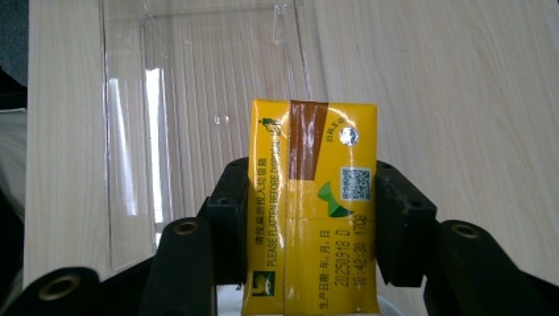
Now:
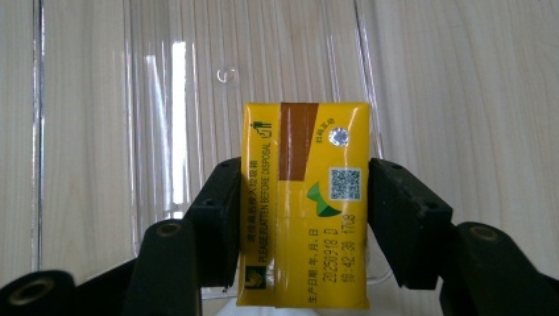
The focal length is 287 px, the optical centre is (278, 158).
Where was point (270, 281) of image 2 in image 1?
moved
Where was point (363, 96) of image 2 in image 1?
hidden
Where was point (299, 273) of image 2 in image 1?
moved
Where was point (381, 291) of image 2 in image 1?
hidden
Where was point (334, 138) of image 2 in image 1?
moved
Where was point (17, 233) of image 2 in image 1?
[57, 242]
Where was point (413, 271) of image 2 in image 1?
on the gripper
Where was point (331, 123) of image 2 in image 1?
moved
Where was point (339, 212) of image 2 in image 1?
moved
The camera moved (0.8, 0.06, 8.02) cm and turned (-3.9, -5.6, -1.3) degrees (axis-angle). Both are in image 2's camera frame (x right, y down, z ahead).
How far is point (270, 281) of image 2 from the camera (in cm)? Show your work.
Match in image 1: it moved, so can't triangulate
Estimated depth ≈ 7.0 cm
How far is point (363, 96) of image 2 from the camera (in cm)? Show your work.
Match in image 1: hidden, so can't triangulate
Estimated depth ≈ 20.3 cm
